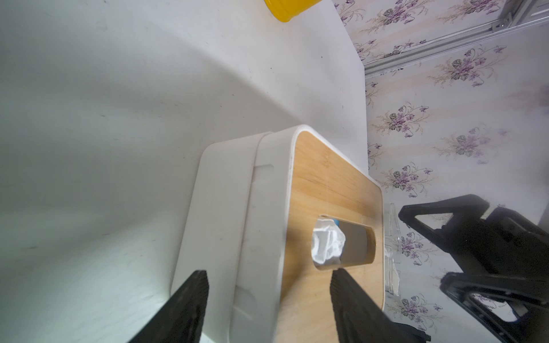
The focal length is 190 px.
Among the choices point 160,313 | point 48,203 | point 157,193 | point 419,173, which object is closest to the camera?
point 160,313

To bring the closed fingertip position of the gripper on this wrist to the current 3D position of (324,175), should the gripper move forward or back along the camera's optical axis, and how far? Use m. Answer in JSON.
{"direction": "forward", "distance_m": 0.027}

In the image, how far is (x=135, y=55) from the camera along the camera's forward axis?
0.119 m

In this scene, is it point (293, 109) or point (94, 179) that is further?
point (293, 109)

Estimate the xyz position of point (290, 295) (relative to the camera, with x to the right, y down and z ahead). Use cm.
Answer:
(0.9, 5.8, 9.4)

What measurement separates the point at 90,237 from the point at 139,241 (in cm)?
2.4

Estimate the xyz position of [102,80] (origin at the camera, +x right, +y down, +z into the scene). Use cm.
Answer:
(-9.2, -4.5, 10.6)

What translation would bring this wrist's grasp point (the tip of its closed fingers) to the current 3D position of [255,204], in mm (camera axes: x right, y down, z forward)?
(-9, -32, 10)

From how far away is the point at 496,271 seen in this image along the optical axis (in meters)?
0.199

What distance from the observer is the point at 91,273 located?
0.326ft

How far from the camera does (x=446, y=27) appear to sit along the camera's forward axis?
0.597 meters

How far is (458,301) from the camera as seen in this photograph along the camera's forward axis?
187 millimetres

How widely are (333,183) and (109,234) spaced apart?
136 mm

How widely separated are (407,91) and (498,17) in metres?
0.263

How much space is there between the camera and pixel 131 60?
0.117 meters

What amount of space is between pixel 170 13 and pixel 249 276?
0.561 ft

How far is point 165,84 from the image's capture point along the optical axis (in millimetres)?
133

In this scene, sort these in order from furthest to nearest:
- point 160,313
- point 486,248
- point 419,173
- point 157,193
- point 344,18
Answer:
point 419,173
point 344,18
point 486,248
point 157,193
point 160,313

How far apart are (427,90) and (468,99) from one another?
119mm

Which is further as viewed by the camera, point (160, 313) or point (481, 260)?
point (481, 260)

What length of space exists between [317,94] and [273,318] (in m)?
0.337

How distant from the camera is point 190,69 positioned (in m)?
0.148

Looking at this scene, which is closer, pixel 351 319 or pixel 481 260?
pixel 351 319

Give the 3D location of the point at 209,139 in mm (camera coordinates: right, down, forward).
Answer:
(-51, -23, 159)

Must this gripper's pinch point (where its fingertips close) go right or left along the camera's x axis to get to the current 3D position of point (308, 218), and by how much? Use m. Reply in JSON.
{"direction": "right", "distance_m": 0.021}

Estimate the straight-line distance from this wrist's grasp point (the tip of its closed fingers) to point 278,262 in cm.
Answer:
1.2

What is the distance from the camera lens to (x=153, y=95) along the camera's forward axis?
0.126 metres
